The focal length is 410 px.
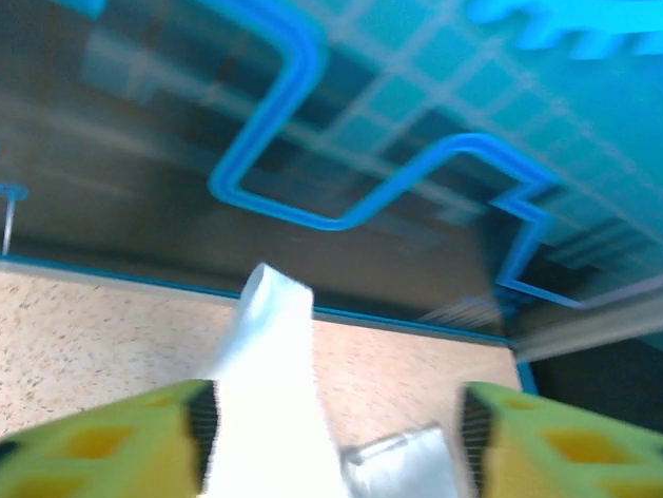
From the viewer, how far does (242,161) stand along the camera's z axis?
27.7cm

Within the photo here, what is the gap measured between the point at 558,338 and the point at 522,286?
25.9 centimetres

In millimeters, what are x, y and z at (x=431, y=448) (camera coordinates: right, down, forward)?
(128, 256, 521)

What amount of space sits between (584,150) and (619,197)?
0.328ft

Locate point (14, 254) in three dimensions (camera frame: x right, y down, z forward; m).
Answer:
(-0.265, 0.005, 0.338)

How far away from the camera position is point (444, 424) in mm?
553

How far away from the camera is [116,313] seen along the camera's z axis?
14.34 inches

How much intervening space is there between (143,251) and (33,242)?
0.279ft

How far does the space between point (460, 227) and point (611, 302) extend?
1.345ft

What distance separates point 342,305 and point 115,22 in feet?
1.31

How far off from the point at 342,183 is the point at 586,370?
62.5 centimetres

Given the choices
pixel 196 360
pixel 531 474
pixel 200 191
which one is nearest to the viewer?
pixel 531 474

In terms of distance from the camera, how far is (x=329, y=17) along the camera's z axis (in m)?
0.20

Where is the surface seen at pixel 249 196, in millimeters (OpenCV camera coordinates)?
(-62, -39, 311)

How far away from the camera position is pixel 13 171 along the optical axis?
263 millimetres

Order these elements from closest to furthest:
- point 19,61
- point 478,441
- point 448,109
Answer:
1. point 478,441
2. point 19,61
3. point 448,109

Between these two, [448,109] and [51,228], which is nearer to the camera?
[448,109]

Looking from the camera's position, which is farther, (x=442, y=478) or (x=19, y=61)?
(x=442, y=478)

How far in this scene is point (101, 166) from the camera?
26.7 centimetres

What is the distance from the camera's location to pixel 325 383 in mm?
466

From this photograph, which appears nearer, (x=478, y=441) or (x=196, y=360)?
(x=478, y=441)

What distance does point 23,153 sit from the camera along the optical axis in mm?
251

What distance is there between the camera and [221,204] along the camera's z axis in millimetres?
316
